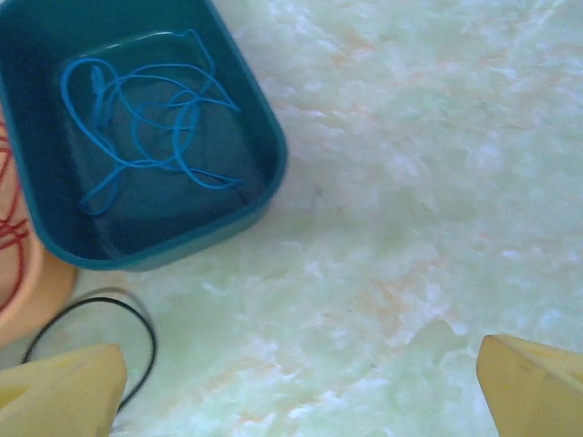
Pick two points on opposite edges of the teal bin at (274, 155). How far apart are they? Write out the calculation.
Actual span ≈ 17.6 cm
Edges: (10, 135), (283, 135)
Apparent span = 283 - 10 = 273 px
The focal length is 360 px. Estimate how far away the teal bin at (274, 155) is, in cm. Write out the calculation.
Depth = focal length × actual span / apparent span = 360 × 17.6 / 273 = 23.2 cm
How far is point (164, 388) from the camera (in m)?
0.243
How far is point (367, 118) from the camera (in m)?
0.323
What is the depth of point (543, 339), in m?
0.264
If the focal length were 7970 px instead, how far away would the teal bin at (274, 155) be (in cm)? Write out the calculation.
Depth = focal length × actual span / apparent span = 7970 × 17.6 / 273 = 513.8 cm
